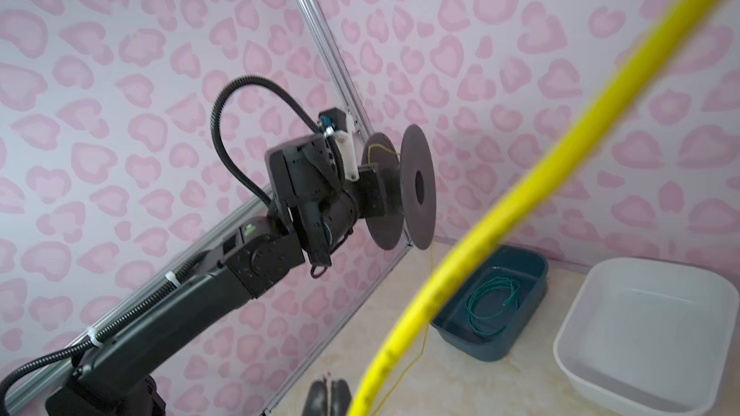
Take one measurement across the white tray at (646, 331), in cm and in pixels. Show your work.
Real size: about 24.6 cm
Opposite edges: (624, 415), (662, 262)
Size in the image = sqrt((662 - 624)^2 + (415 - 262)^2) = 158 px
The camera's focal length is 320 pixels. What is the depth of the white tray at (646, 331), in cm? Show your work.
Distance from the camera = focal length * real size / size in the image = 320 * 24.6 / 158 = 49.8 cm
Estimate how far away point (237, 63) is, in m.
0.727
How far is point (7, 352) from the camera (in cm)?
57.2
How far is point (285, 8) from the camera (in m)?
0.769
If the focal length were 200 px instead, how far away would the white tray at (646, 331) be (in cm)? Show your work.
Distance from the camera = focal length * real size / size in the image = 200 * 24.6 / 158 = 31.1 cm
